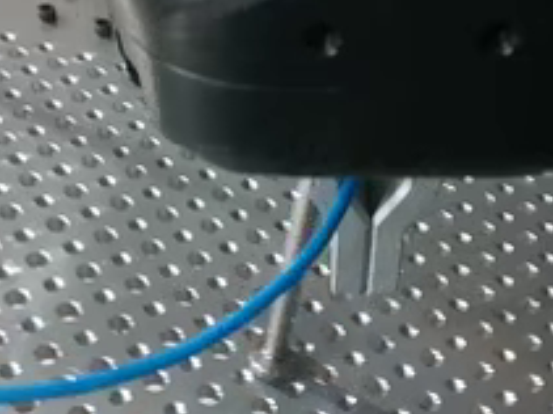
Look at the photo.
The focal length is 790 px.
farther from camera (pixel (x=140, y=100) vs pixel (x=423, y=145)): Pixel (x=140, y=100)
Euclidean the thin post located at (x=279, y=328)–pixel (x=158, y=218): 91 millimeters
